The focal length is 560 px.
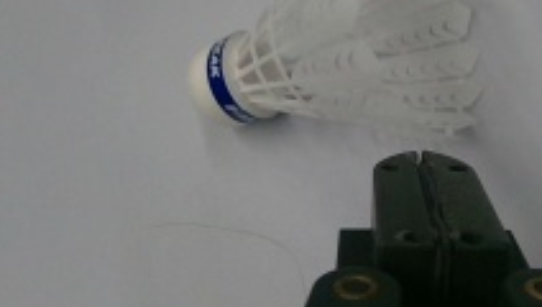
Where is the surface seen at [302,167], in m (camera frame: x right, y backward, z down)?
(0.010, -0.160, 0.004)

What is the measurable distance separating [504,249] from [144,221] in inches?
5.13

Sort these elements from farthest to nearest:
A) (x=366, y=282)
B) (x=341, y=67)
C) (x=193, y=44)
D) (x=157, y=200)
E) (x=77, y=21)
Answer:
1. (x=77, y=21)
2. (x=193, y=44)
3. (x=157, y=200)
4. (x=341, y=67)
5. (x=366, y=282)

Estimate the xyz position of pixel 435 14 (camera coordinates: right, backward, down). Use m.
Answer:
(0.048, -0.157, -0.041)

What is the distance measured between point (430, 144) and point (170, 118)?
89 millimetres

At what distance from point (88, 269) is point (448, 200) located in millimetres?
133

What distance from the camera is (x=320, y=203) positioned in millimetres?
153

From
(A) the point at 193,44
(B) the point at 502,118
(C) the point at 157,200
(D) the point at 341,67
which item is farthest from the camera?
(A) the point at 193,44

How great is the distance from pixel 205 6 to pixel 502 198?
12.8cm

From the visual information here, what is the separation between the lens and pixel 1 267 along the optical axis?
0.201 meters

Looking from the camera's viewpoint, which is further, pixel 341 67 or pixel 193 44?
pixel 193 44

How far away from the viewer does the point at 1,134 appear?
0.230m

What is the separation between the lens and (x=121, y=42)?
22.1 cm

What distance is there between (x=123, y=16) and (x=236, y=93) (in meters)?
0.095

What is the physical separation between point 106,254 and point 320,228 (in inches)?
2.84

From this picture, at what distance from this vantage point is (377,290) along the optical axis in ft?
0.224

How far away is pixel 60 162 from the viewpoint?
0.209 m

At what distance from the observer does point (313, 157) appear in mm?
160

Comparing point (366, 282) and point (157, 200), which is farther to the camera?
point (157, 200)

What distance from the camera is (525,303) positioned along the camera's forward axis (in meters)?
0.062

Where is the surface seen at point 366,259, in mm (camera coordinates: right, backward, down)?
(15, -83, 16)

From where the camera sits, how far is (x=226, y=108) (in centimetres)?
15.7

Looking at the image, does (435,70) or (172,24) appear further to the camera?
(172,24)
